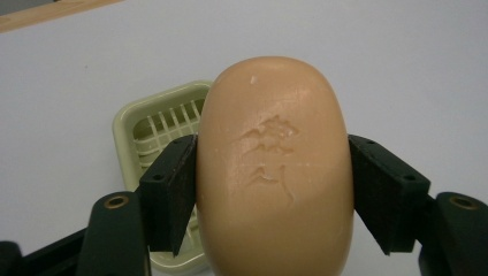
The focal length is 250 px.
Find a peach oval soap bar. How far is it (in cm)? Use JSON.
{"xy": [275, 207], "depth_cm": 7.4}
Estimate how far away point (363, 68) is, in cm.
24.6
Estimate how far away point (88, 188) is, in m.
0.18
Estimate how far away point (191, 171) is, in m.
0.09
